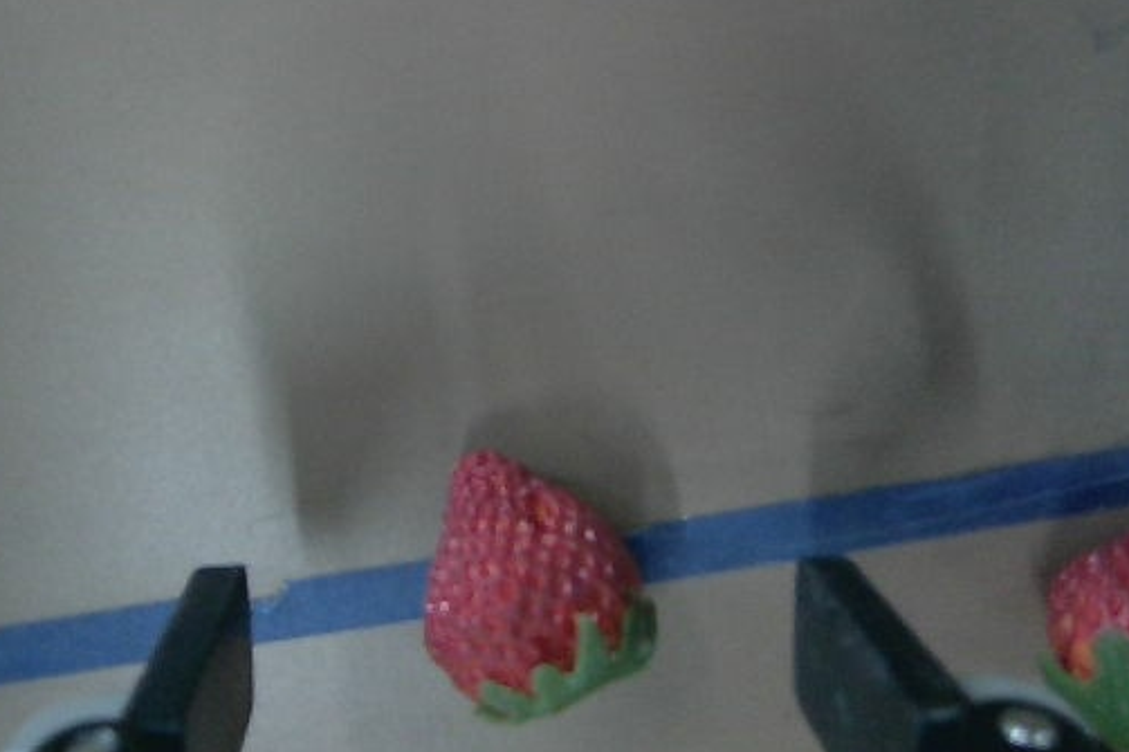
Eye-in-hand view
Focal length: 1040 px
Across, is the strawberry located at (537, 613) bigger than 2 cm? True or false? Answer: True.
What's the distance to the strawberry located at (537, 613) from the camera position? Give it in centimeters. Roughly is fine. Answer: 14
